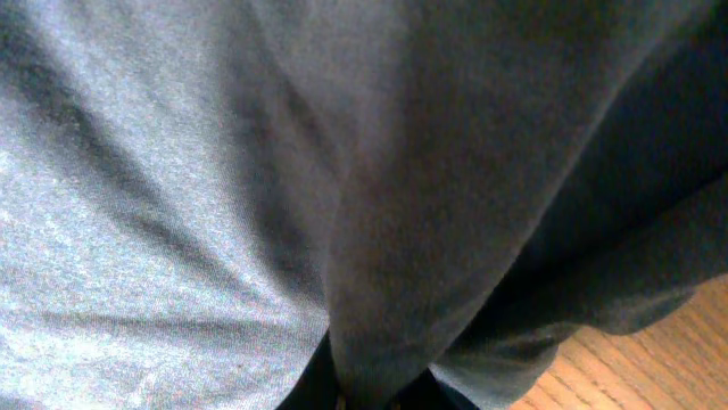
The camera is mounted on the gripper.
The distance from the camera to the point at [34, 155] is 74mm.
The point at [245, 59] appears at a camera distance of 65mm.
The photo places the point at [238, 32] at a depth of 63mm.
